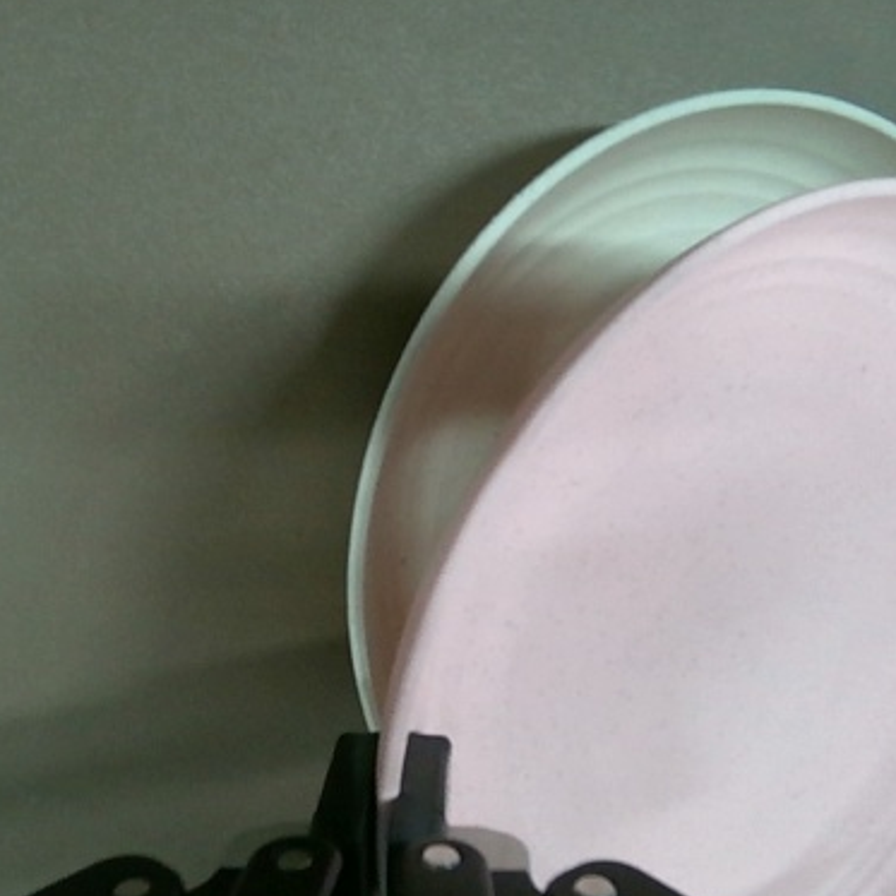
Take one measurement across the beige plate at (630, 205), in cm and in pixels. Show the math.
Physical span ≈ 14.9 cm
Opposite edges: (349, 550), (837, 101)
Span in pixels = √((837 - 349)² + (550 - 101)²) = 663 px
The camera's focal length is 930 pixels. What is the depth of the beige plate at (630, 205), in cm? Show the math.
Depth = focal length · physical span / span in pixels = 930 · 14.9 / 663 = 20.9 cm
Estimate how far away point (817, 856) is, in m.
0.215
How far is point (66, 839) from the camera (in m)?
0.186
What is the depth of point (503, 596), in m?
0.162
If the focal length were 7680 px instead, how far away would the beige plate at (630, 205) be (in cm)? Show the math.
Depth = focal length · physical span / span in pixels = 7680 · 14.9 / 663 = 172.6 cm
